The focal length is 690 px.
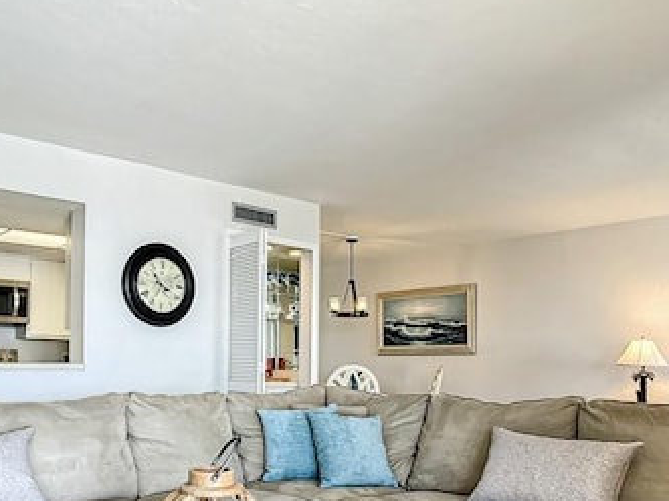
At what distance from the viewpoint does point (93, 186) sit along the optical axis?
417 centimetres

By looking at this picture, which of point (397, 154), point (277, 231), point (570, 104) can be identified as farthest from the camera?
point (277, 231)

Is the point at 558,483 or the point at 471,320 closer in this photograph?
the point at 558,483

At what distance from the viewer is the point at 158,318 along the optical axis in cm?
437

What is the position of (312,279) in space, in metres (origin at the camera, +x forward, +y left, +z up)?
(5.24, 0.18, -0.23)

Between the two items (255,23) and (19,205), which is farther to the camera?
(19,205)

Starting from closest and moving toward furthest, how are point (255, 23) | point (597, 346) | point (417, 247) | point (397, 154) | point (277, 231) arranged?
1. point (255, 23)
2. point (397, 154)
3. point (277, 231)
4. point (597, 346)
5. point (417, 247)

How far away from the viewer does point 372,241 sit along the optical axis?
24.2ft

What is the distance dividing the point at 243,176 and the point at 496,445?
2.53m

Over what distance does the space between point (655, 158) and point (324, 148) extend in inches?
80.0

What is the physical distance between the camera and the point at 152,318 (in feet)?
14.2

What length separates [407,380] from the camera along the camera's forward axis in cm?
801

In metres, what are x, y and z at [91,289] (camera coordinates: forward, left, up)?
(4.09, 1.48, -0.24)

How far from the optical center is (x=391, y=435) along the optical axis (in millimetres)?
3673

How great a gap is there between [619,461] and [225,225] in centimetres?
301

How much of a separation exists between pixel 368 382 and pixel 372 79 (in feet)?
11.5

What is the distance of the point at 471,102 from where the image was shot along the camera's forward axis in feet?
11.4

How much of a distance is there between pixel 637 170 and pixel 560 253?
7.09ft

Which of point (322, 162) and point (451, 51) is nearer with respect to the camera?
point (451, 51)

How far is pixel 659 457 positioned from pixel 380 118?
1996mm

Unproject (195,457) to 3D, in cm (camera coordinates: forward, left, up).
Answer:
(329, 69, -102)

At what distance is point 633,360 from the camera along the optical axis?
5.80 meters

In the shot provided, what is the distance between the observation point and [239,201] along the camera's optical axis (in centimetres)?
501
